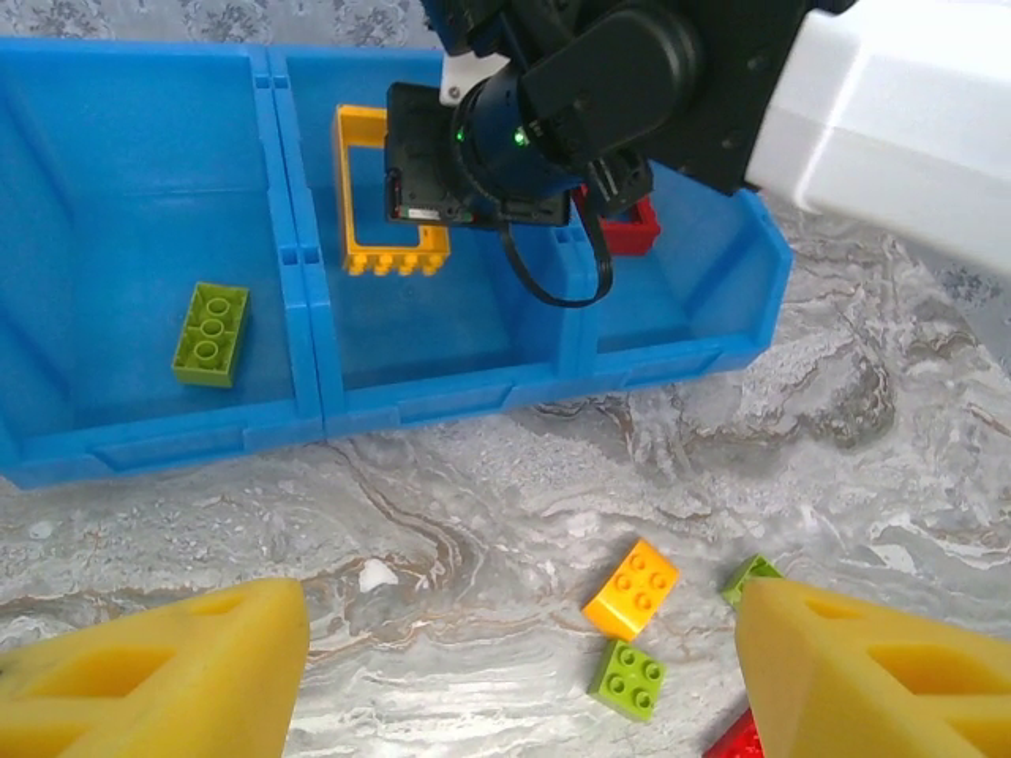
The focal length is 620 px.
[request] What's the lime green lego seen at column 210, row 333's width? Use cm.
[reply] About 3.7 centimetres across.
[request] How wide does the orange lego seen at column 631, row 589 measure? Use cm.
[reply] Around 3.3 centimetres, I'd say.
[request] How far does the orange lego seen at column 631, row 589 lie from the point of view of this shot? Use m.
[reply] About 0.365 metres from the camera.
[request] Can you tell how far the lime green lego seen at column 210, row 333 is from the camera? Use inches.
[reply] The depth is 15.2 inches.
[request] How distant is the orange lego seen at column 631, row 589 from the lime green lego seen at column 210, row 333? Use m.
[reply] Just about 0.301 metres.
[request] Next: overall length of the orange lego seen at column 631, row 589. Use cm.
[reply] 5.9 centimetres end to end.
